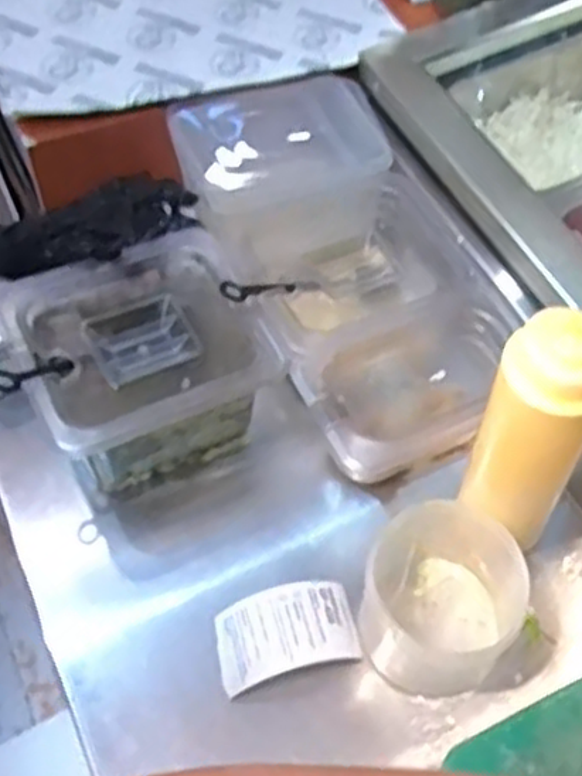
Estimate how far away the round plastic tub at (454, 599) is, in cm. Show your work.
Opposite edges: (440, 500), (440, 698)
True span ≈ 13.5 cm
Span in the image = 698 - 500 = 198 px
Focal length ≈ 890 px
Distance from the camera = focal length · true span / span in the image = 890 · 13.5 / 198 = 60.7 cm
